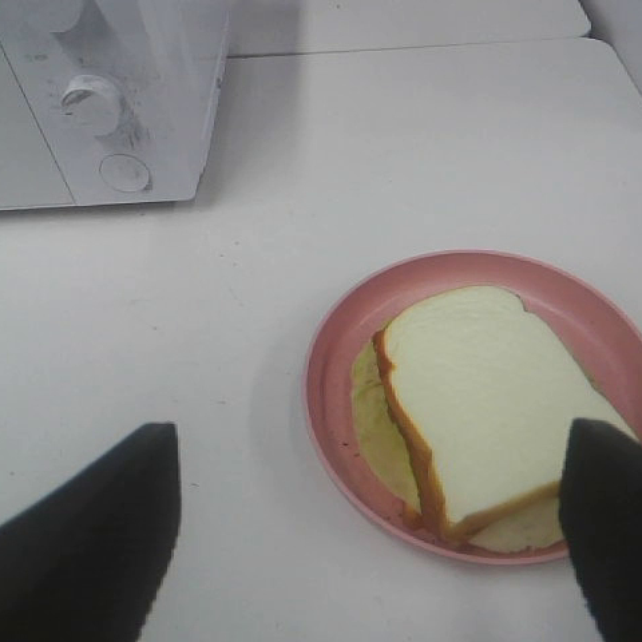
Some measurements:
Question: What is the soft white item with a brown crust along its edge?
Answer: Bread

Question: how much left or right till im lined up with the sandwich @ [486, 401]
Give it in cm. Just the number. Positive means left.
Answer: -6.5

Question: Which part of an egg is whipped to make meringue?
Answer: The egg white

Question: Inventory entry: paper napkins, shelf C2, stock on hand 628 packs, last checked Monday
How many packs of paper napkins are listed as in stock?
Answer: 628 packs

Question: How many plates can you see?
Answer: One

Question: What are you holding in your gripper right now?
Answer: Nothing

